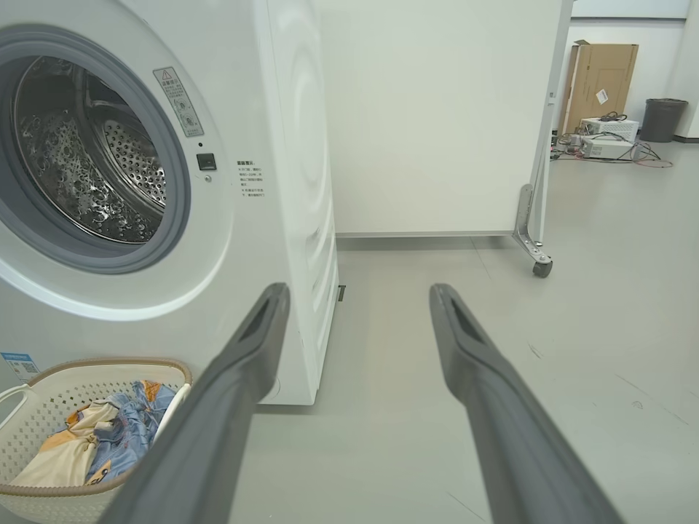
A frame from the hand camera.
Estimate the camera's range to the bin near column 663, row 121. Measure in centimetres.
250.2
How far is the cardboard box near column 601, row 72 to the white washing machine near column 287, row 145 (centimetres)?
304.0
How far into the scene is the white washing machine near column 287, row 145, counting from the camera (centimetres)?
48.4
I'm trying to figure out if the cardboard box near column 601, row 72 or the wheeled metal leg near column 539, row 262 is closer to the camera. Which?
wheeled metal leg
Along the viewing direction, how far away is pixel column 669, row 82 (centimetres)?
260.4
What is the distance between the camera and pixel column 177, row 359 (centimetres)?
59.1
Check whether the distance from the camera to pixel column 575, row 274 exceeds 180 cm.
no
